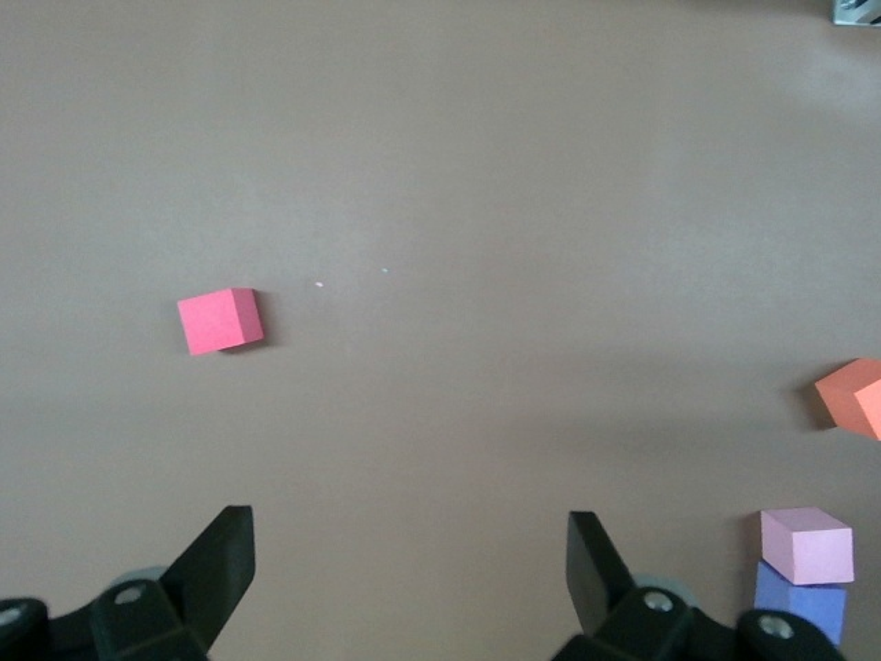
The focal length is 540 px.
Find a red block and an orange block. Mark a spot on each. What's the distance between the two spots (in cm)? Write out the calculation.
Red block: pixel (220, 320), depth ≈ 56.2 cm
Orange block: pixel (854, 397), depth ≈ 54.9 cm
Offset across the image ≈ 66.6 cm
Depth offset = 56.2 - 54.9 = 1.3 cm
Straight-line distance = √(offset across the image² + depth offset²) = √(66.6² + 1.3²) = 66.6 cm
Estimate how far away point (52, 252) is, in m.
0.61
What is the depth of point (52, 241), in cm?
61.4
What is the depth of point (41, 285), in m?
0.62
